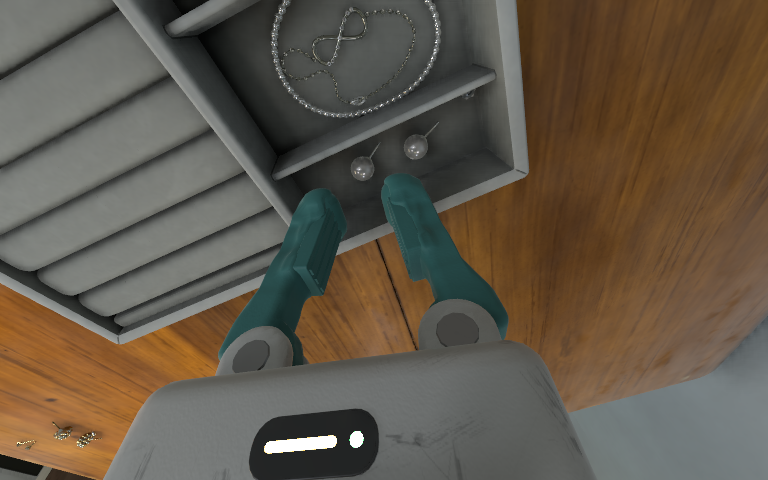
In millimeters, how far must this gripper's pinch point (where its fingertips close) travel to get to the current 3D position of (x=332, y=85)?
56

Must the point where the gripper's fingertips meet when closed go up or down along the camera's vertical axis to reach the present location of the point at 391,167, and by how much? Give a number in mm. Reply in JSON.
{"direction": "up", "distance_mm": 24}

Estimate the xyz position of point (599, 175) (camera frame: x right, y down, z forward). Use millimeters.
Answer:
(138, -41, 183)

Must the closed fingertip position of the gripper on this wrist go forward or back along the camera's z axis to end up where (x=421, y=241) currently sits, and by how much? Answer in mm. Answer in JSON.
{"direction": "back", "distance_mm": 34}

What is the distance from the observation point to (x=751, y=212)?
0.226 meters

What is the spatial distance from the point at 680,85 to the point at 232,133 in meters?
0.227

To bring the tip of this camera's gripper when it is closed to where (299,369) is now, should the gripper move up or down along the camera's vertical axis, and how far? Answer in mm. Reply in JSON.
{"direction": "down", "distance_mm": 38}

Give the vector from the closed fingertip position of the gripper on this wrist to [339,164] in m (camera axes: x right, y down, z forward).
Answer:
(-0.015, -0.024, 0.028)

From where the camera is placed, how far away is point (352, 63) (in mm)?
124

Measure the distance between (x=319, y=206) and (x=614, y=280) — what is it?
27.6 cm

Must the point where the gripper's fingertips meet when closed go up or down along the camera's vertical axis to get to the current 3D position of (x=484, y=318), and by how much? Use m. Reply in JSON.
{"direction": "down", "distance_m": 0.033}

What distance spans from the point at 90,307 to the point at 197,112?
12.9 cm

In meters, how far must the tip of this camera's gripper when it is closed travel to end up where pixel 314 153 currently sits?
0.031

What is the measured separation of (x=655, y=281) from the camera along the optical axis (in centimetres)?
26.4

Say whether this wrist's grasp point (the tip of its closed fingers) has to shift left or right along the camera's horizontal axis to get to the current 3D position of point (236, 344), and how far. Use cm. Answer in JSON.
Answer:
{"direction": "left", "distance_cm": 2.9}

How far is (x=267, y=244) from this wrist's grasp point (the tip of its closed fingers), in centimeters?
5.7

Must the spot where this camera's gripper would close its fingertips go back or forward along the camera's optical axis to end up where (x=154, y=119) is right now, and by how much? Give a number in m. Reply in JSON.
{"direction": "back", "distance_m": 0.018}

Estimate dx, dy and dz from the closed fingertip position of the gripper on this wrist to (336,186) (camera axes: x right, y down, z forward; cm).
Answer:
(-1.7, -1.4, 3.5)

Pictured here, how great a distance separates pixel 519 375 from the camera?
4.2cm

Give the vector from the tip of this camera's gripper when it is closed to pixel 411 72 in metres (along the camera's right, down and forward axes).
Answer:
(0.021, -0.060, 0.007)
